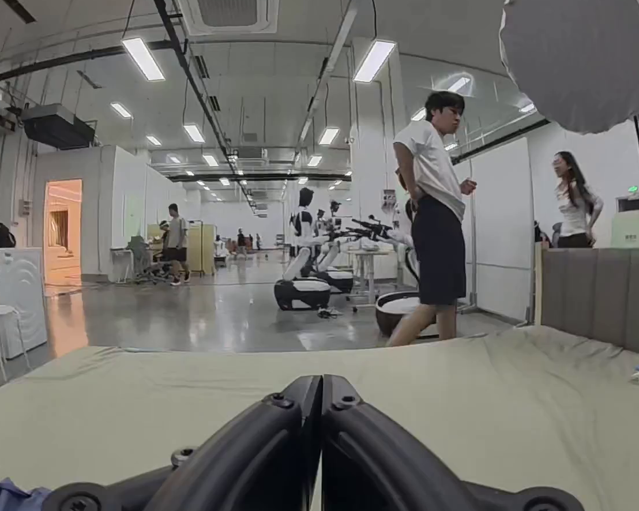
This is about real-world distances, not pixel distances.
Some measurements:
(1) How far is the spot at pixel (113, 241) located from the spot at pixel (439, 371)?
Solution: 24.3 ft.
(2) Which is the more faraway one, the spot at pixel (47, 179) or the spot at pixel (307, 320)?
Solution: The spot at pixel (47, 179).
(3) depth from camera for the spot at pixel (356, 304)
Solution: 14.7 ft.
(4) I'd like to know how much farther the spot at pixel (83, 55) is than the spot at pixel (439, 371) from where the camera is.
Solution: 8.2 ft.
